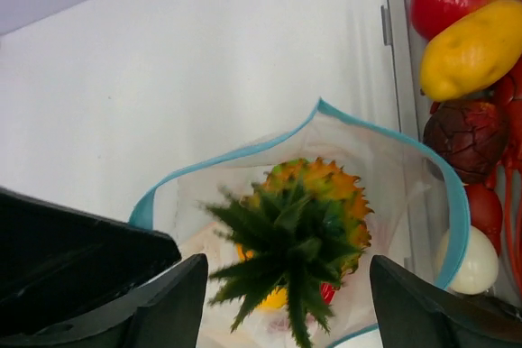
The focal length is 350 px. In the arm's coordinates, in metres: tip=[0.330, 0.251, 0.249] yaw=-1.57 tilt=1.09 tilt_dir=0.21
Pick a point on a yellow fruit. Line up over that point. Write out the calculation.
Yellow fruit: pixel (471, 54)
Going straight down, the gripper lands at: (306, 266)
Gap right in the picture: about 0.097 m
Gap up in the picture: about 0.164 m
Picture right, in the arm's axes = (cos(yaw), sin(yaw)) = (cos(-1.57), sin(-1.57)) = (0.001, -1.000)
Picture up, in the arm's axes = (-sin(yaw), cos(yaw)) = (1.000, 0.001)
Move = gap right * picture right + gap up * picture up = 0.097 * (0.001, -1.000) + 0.164 * (1.000, 0.001) = (0.164, -0.097) m
Target = tip + move = (0.330, 0.251) + (0.164, -0.097) = (0.494, 0.154) m
Length of the move = sqrt(0.164^2 + (-0.097)^2) = 0.191 m
Lined up to begin with (within 0.02 m)? 0.191 >= 0.02, so no
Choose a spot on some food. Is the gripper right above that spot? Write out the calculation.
Food: pixel (465, 131)
Going straight down, the gripper lands at: (306, 266)
Gap right in the picture: about 0.088 m
Gap up in the picture: about 0.104 m
Picture right, in the arm's axes = (cos(yaw), sin(yaw)) = (cos(-1.57), sin(-1.57)) = (0.001, -1.000)
Picture up, in the arm's axes = (-sin(yaw), cos(yaw)) = (1.000, 0.001)
Move = gap right * picture right + gap up * picture up = 0.088 * (0.001, -1.000) + 0.104 * (1.000, 0.001) = (0.104, -0.088) m
Target = tip + move = (0.330, 0.251) + (0.104, -0.088) = (0.434, 0.163) m
Length of the move = sqrt(0.104^2 + (-0.088)^2) = 0.136 m
Lined up (within 0.02 m)? 0.136 >= 0.02, so no
